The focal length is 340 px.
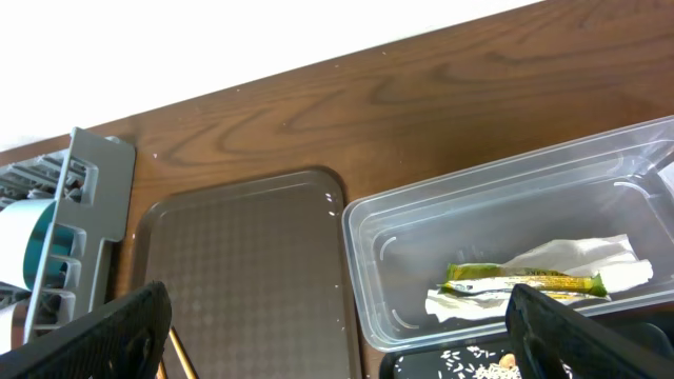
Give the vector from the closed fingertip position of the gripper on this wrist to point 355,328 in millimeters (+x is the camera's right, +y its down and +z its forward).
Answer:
(23, 117, 273)

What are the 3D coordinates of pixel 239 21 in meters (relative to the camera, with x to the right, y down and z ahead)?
(-0.125, -0.220, 0.449)

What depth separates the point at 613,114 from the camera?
15.09 inches

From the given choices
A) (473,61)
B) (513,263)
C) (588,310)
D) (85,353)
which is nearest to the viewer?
(85,353)

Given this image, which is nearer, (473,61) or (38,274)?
(38,274)

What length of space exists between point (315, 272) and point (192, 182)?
0.237 metres

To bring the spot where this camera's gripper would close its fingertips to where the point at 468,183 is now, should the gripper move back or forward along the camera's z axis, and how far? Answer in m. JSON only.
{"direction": "forward", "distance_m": 0.253}

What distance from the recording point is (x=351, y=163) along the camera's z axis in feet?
1.464

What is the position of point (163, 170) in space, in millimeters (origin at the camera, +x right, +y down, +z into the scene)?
(-263, -28, 526)

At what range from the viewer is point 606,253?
312 mm

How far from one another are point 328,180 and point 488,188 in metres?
0.189

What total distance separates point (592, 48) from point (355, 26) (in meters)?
0.301

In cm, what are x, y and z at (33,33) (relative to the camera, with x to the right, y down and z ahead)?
(-38.5, -19.8, 43.3)

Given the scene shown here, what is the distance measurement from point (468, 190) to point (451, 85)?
6.61 inches

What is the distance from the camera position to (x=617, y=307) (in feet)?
0.944

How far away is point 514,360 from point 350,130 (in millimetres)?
320

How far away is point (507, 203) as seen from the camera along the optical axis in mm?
372

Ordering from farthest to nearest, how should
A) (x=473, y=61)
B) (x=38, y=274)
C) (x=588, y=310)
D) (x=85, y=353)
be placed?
(x=473, y=61), (x=38, y=274), (x=588, y=310), (x=85, y=353)

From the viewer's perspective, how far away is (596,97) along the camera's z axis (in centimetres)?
39.5

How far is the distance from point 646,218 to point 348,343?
32.5cm

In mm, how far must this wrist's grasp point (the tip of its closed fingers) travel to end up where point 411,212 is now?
296

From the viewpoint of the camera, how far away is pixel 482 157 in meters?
0.404

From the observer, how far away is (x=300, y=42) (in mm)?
492

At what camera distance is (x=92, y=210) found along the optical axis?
0.459 m

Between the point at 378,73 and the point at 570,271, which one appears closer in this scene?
the point at 570,271

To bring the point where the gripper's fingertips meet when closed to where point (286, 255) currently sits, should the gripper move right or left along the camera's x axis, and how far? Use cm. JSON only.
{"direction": "left", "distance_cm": 5.8}
